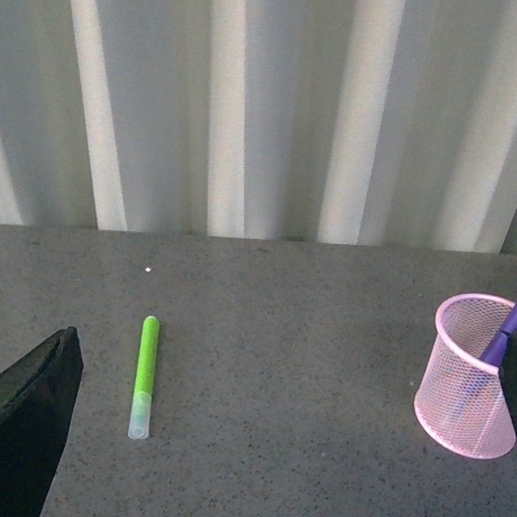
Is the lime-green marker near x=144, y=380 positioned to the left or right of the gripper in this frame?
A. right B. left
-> B
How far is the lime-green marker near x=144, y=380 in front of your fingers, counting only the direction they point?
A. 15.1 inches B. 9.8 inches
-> B
